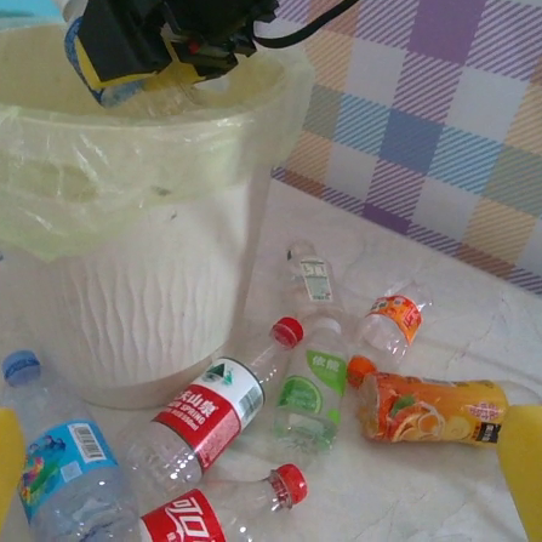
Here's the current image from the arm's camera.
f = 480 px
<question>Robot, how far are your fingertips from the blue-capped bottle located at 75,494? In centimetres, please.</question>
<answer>The gap is 30.3 cm.</answer>
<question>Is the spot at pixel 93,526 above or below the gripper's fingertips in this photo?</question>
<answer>The spot at pixel 93,526 appears below the gripper's fingertips in the photo.</answer>
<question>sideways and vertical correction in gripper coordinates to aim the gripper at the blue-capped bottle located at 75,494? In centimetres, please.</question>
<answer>It's 12.7 cm to the left and 22.6 cm down in the gripper's frame.</answer>
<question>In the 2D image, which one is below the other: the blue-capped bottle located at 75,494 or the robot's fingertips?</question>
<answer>The blue-capped bottle located at 75,494 appears below the robot's fingertips in the 2D image.</answer>
